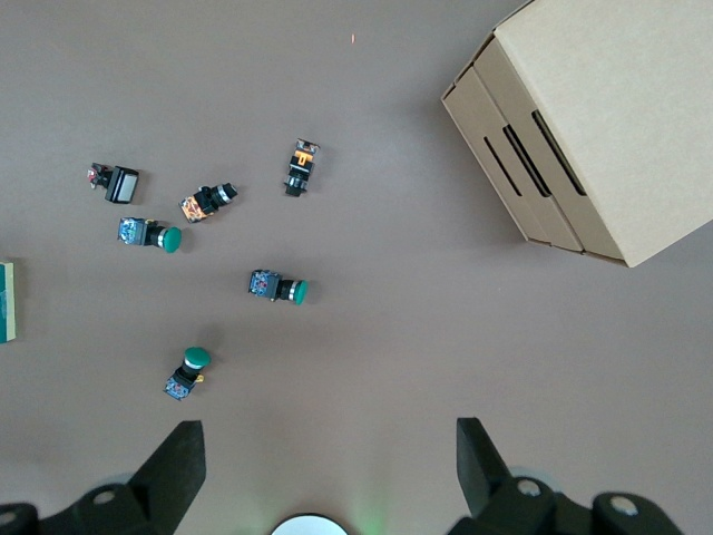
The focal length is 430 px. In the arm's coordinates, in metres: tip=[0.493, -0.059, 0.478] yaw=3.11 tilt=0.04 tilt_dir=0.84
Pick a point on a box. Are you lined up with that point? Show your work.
Box: pixel (580, 106)
Going straight down, the gripper lands at: (357, 261)
Offset right in the image ~ 0.197 m
Offset up in the image ~ 0.164 m
Image right, in the arm's axes = (cos(yaw), sin(yaw)) = (cos(3.11), sin(3.11)) = (-1.000, 0.032)
Image up, in the arm's axes = (-sin(yaw), cos(yaw)) = (-0.032, -1.000)
Move = offset right * image right + offset up * image up = 0.197 * (-1.000, 0.032) + 0.164 * (-0.032, -1.000) = (-0.202, -0.158) m
Goal = tip + move = (0.493, -0.059) + (-0.202, -0.158) = (0.291, -0.217) m
Length of the move = sqrt((-0.202)**2 + (-0.158)**2) = 0.256 m
Lined up (within 0.02 m)? 0.256 >= 0.02, so no
